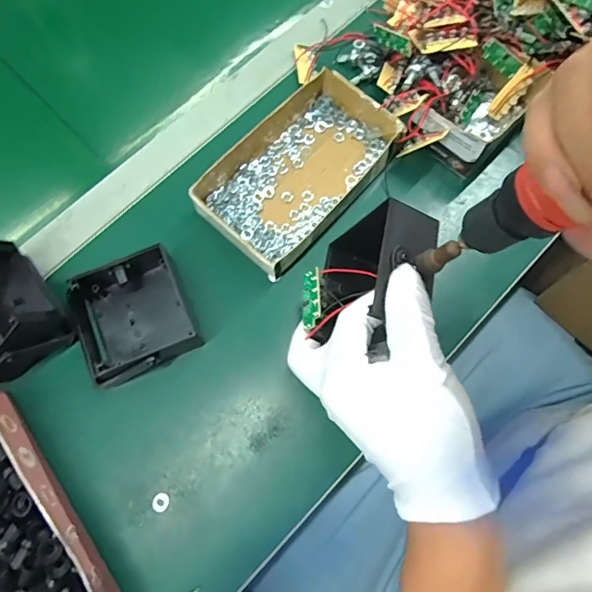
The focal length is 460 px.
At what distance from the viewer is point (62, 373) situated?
37.9 centimetres

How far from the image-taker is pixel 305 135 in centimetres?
43.9

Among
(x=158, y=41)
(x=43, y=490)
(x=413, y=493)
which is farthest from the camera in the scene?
(x=158, y=41)

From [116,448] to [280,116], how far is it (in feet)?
1.084

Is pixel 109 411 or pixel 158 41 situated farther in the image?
pixel 158 41

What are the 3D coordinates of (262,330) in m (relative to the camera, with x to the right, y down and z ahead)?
(-0.028, 0.030, 0.392)

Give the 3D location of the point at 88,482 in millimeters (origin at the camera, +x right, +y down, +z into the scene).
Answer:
(-161, 144, 352)

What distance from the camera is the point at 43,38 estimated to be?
64.6cm

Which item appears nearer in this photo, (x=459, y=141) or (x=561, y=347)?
(x=459, y=141)

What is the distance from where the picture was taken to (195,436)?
368mm

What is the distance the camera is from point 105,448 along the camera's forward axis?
36.1 cm

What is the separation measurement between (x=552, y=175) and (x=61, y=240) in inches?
15.53

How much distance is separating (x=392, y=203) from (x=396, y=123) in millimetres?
151

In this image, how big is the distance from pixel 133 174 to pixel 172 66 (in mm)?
473

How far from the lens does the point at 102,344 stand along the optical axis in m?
0.383

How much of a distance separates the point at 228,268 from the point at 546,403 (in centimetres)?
34.7

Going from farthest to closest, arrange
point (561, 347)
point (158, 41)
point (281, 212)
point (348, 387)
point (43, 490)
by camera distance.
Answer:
point (158, 41) > point (561, 347) > point (281, 212) > point (43, 490) > point (348, 387)

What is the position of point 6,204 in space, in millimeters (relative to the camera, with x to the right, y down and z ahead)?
(-630, -200, 991)

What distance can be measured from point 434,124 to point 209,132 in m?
0.214

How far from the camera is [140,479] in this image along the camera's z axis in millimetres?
356

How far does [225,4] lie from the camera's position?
785mm

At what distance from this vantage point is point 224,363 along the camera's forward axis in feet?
1.254
